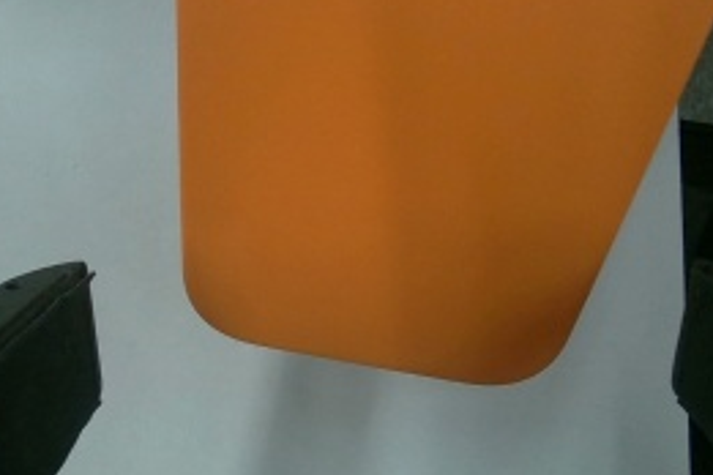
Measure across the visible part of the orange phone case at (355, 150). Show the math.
Actual size ≈ 7.3 cm
Opposite edges: (181, 150), (654, 150)
Apparent size = 654 - 181 = 473 px
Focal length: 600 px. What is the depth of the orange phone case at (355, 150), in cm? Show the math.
Depth = focal length × actual size / apparent size = 600 × 7.3 / 473 = 9.3 cm
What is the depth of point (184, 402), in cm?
17.0
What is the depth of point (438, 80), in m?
0.086
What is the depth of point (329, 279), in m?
0.109
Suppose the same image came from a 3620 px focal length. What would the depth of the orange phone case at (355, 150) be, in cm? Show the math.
Depth = focal length × actual size / apparent size = 3620 × 7.3 / 473 = 55.9 cm
